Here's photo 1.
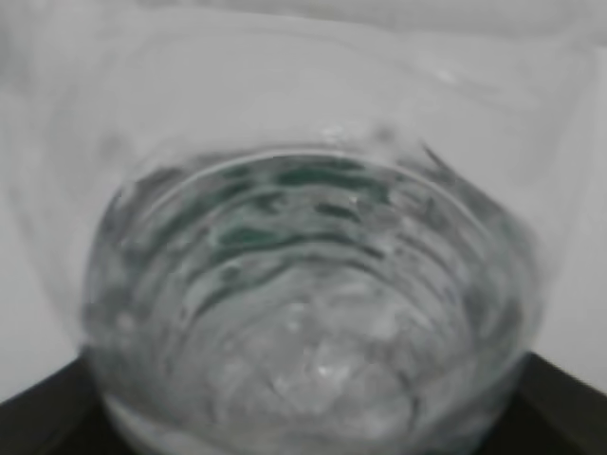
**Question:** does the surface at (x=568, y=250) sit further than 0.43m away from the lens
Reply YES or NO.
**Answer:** NO.

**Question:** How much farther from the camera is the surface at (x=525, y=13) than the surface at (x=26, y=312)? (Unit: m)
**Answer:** 0.172m.

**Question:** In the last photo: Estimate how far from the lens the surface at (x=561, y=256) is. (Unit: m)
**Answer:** 0.179m.

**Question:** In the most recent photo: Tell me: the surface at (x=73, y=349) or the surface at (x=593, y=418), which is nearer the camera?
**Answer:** The surface at (x=593, y=418).

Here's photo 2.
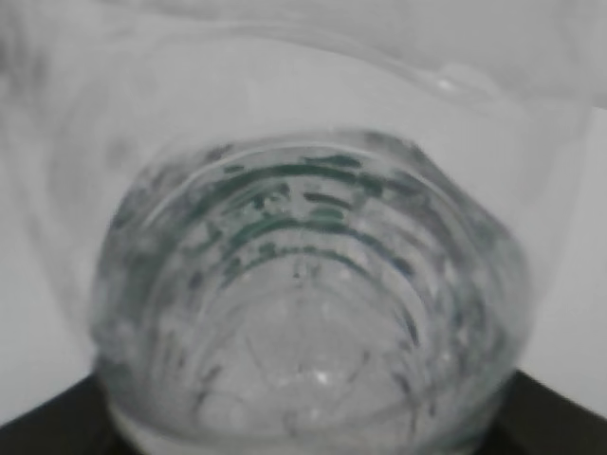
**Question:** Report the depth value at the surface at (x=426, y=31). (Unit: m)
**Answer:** 0.403m.

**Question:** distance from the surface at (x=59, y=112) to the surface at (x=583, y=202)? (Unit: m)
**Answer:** 0.366m.

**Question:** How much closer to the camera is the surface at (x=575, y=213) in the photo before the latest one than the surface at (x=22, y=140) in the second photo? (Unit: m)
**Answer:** 0.131m.

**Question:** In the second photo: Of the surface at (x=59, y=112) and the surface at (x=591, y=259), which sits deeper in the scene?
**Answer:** The surface at (x=59, y=112).

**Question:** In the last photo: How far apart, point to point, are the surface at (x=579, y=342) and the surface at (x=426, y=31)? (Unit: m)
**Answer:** 0.295m.

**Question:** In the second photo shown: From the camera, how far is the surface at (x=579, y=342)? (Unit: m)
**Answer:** 0.196m.

